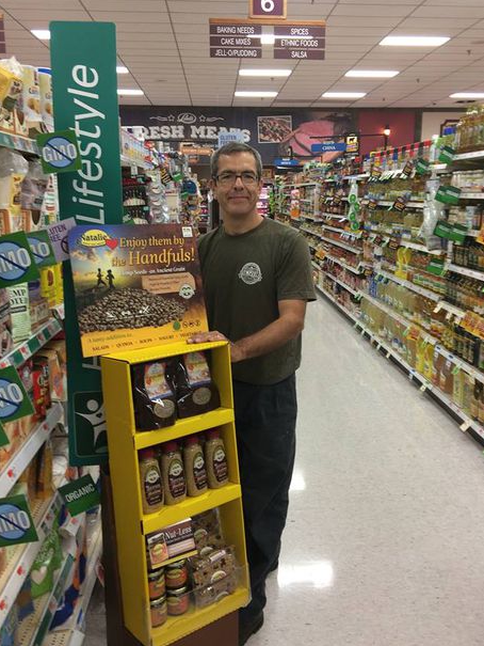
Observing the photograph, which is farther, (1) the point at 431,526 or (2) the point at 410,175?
(2) the point at 410,175

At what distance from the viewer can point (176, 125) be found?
16065 millimetres

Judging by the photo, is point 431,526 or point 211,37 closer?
point 431,526

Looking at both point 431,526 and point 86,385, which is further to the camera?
point 431,526

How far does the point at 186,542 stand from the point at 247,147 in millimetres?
1367

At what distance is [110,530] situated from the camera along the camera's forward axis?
6.18ft

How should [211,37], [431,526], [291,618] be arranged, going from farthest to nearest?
[211,37] → [431,526] → [291,618]

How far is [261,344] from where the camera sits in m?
1.94

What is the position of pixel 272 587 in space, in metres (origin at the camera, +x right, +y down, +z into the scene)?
(0.14, 1.22, 2.60)

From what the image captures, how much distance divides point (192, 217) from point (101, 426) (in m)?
8.42

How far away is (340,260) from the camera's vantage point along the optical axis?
8943mm

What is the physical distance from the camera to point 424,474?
11.8 ft

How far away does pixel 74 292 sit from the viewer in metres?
1.71

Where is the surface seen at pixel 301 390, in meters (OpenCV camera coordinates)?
(0.55, 0.62, 5.16)

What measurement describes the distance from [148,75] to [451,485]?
11149 millimetres

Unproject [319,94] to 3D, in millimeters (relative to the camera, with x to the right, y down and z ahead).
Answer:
(1987, -5866, 14130)

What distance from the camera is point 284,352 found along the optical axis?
2.20 m

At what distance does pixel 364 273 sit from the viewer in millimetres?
7629

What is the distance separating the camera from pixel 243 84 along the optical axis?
506 inches

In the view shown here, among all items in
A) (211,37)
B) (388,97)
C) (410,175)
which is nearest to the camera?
(410,175)

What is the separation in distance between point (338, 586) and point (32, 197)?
212 cm

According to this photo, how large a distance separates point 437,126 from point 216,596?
1737 centimetres

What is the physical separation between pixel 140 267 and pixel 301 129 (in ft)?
52.1
